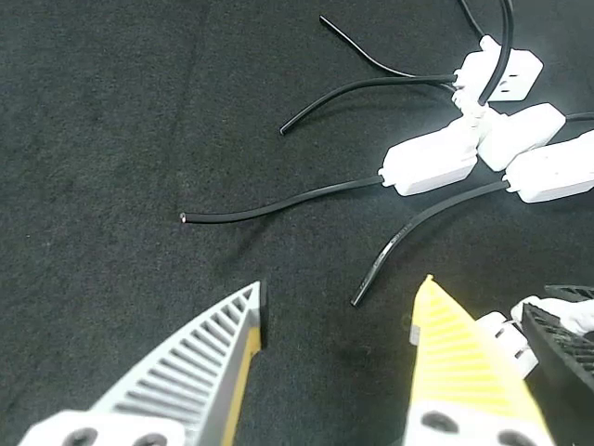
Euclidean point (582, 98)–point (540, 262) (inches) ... 6
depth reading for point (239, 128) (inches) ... 11
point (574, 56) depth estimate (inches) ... 13
